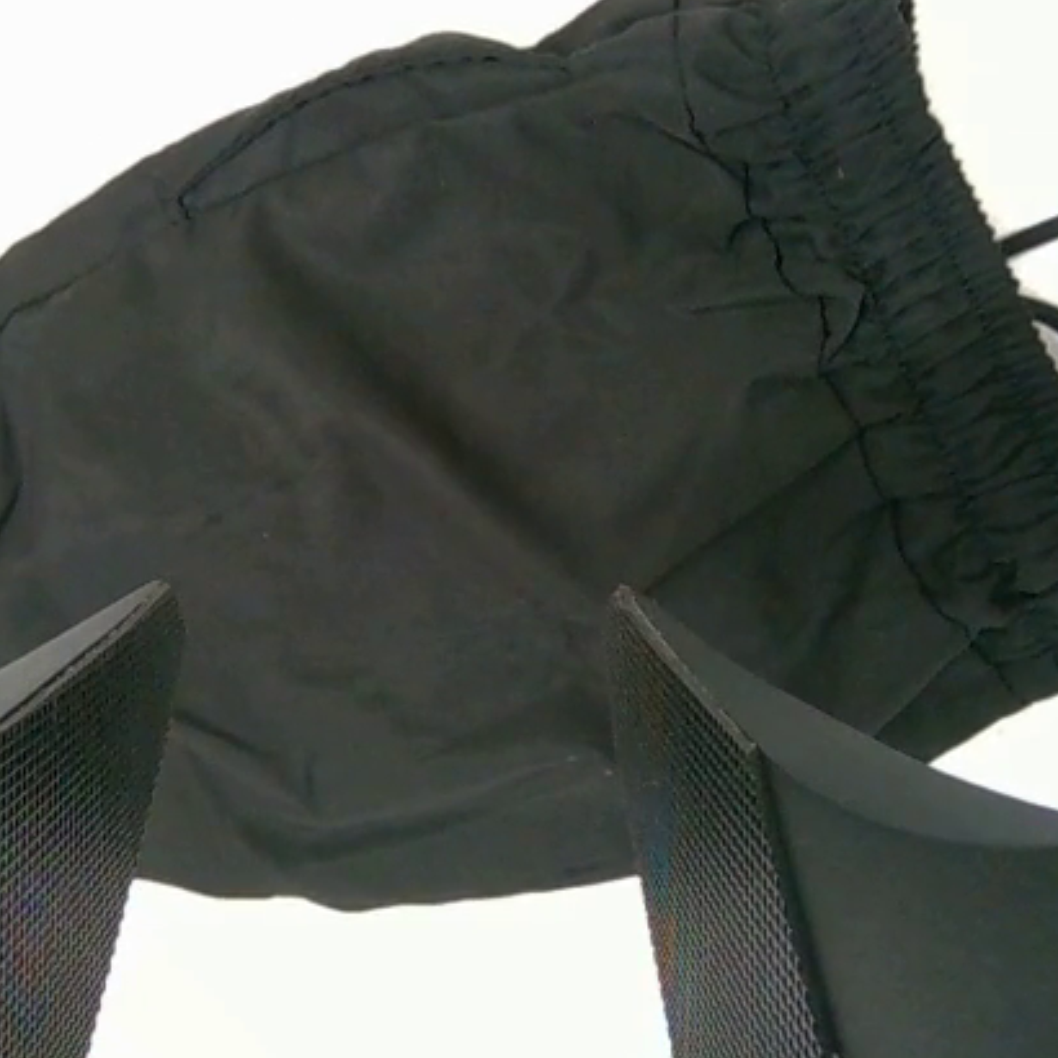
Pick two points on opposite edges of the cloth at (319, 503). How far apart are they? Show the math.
Physical span: about 24.6 cm
Opposite edges: (179, 144), (473, 896)
Apparent span = sqrt((473 - 179)^2 + (896 - 144)^2) = 807 px
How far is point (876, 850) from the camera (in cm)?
6.1
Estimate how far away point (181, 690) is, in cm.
32.6
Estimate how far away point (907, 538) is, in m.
0.235
